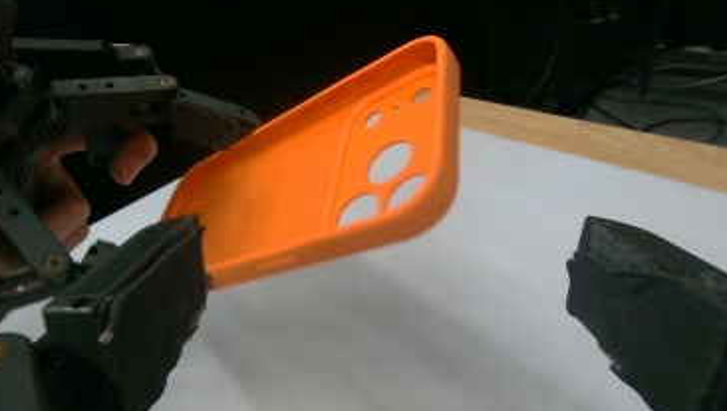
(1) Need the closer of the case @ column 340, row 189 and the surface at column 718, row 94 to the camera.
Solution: the case @ column 340, row 189
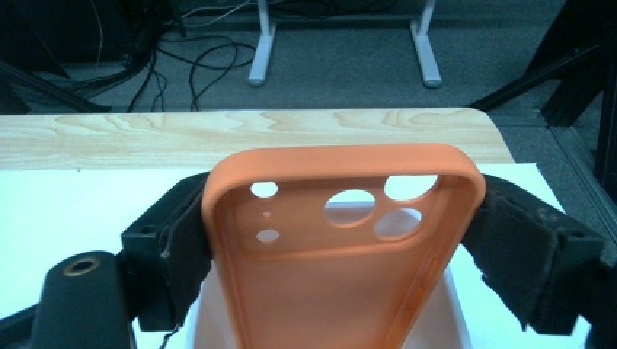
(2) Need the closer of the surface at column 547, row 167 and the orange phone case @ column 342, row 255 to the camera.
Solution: the orange phone case @ column 342, row 255
